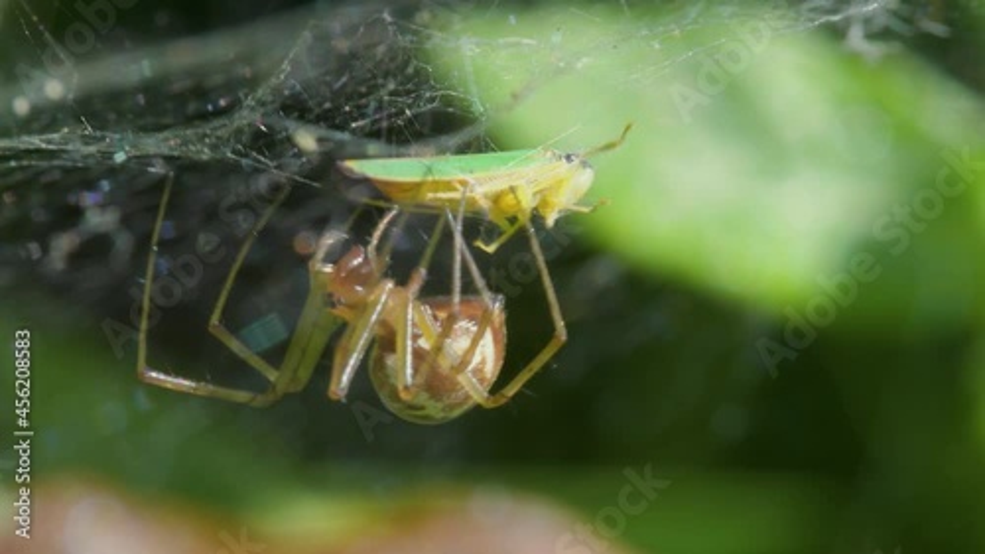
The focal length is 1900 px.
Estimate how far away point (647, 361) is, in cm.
6.6
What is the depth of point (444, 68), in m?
0.05
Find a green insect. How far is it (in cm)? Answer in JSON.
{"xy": [489, 184], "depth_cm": 4.2}
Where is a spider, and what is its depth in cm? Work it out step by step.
Location: (375, 314)
Endpoints: (142, 310), (552, 346)
Size in the image = √((552 - 142)² + (346 - 310)²) = 412 px
Actual size ≈ 1.0 cm
Depth = focal length × actual size / size in the image = 1900 × 1.0 / 412 = 4.6 cm
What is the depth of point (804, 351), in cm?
6.4
